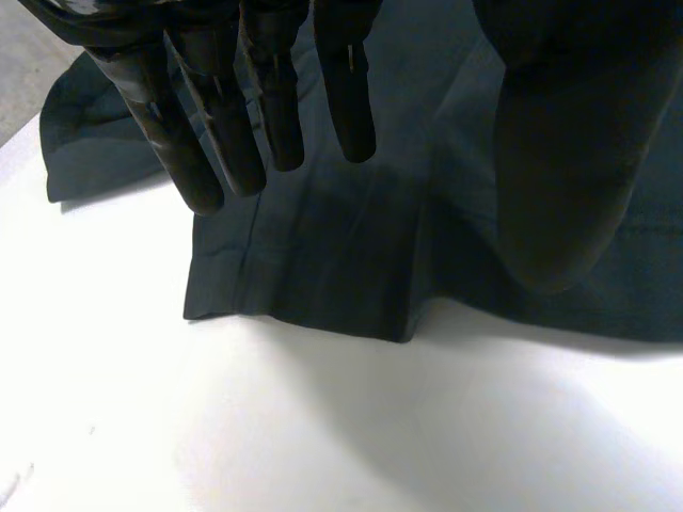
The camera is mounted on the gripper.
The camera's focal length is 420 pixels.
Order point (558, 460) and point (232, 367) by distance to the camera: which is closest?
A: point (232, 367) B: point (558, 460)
B
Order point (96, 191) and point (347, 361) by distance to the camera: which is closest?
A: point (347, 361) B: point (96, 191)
A
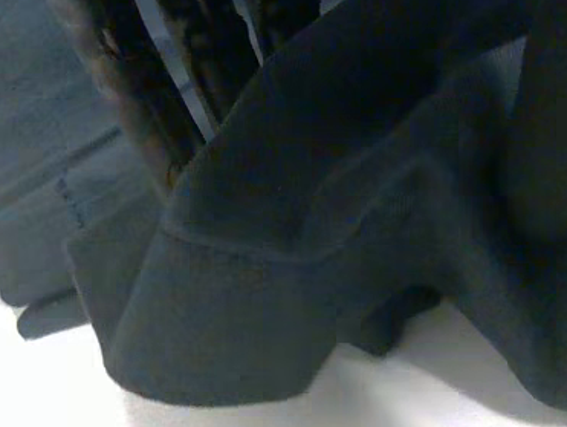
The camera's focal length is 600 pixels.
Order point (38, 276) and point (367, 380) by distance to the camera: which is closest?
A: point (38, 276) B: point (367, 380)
B
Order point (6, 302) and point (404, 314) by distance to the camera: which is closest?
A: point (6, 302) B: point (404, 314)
B
